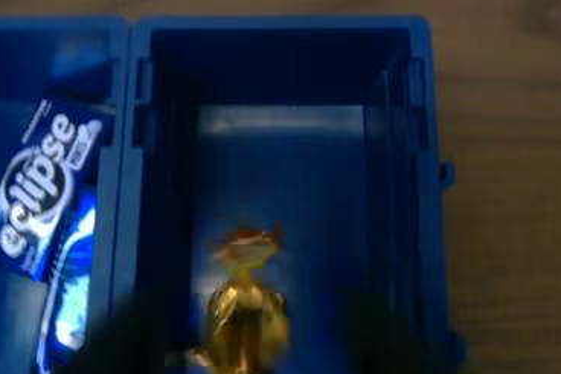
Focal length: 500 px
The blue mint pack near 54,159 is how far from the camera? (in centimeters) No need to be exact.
21 cm
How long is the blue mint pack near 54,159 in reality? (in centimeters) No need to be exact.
7 cm
